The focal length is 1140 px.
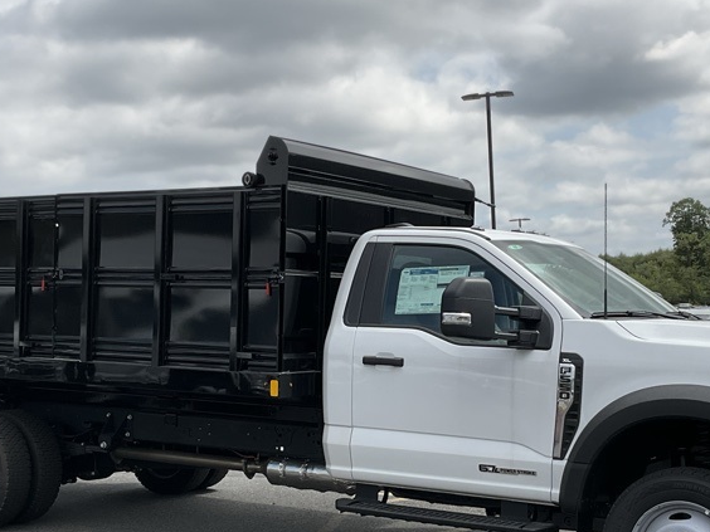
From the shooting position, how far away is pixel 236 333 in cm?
680

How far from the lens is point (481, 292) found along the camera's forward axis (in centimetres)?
583

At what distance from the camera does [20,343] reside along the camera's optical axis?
7851 mm

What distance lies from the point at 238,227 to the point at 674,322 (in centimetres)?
258

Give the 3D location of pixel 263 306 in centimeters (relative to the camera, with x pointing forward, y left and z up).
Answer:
(676, 54, -24)

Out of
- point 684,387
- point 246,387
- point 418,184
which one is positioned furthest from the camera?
point 418,184

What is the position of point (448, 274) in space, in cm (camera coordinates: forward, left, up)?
(649, -54, -5)

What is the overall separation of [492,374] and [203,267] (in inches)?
78.2

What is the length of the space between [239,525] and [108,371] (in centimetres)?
177

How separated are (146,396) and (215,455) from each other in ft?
2.04

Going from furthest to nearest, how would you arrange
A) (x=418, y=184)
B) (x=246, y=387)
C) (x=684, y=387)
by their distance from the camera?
1. (x=418, y=184)
2. (x=246, y=387)
3. (x=684, y=387)

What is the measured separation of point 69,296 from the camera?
7674 mm

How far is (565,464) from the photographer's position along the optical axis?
19.2ft

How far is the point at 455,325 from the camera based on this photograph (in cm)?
588

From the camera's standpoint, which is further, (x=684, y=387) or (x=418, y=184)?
(x=418, y=184)

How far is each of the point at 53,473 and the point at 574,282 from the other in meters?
4.09

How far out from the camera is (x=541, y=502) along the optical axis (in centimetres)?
594

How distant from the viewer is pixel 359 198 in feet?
24.1

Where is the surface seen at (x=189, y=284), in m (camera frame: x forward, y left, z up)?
(7.06, 1.02, -0.12)

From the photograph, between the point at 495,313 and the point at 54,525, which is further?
the point at 54,525

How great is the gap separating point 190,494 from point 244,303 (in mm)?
3438

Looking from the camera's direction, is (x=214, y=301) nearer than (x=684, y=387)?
No

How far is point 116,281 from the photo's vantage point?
7409mm
